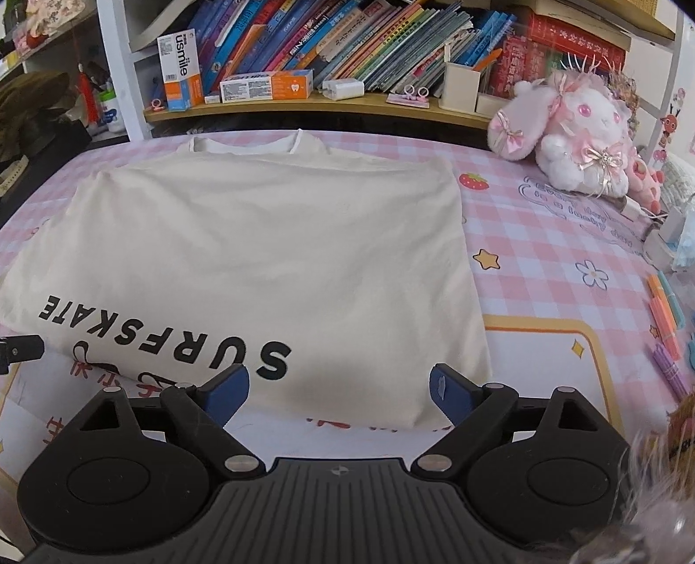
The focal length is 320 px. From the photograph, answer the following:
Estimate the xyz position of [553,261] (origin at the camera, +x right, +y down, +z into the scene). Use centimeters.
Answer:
(19.9, -2.0, 27.2)

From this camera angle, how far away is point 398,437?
0.561ft

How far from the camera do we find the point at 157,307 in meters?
0.227

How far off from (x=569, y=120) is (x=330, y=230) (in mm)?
343

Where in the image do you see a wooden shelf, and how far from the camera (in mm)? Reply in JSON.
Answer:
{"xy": [304, 102], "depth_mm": 438}

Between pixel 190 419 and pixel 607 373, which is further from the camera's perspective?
pixel 607 373

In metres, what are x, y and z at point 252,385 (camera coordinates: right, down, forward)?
(-0.059, 0.064, 0.190)

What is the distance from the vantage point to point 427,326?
0.222m

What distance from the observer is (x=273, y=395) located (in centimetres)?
18.6

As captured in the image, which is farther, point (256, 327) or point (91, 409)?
point (256, 327)

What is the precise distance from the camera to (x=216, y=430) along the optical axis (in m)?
0.064

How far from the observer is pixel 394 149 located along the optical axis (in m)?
0.407

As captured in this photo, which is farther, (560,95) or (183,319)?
(560,95)

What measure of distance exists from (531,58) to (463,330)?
1.492 ft

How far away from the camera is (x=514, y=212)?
1.053ft

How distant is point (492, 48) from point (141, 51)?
587 millimetres

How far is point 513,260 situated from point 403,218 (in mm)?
108

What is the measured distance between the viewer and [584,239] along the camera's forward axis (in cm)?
29.9

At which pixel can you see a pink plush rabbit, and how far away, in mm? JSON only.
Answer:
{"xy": [576, 129], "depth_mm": 312}
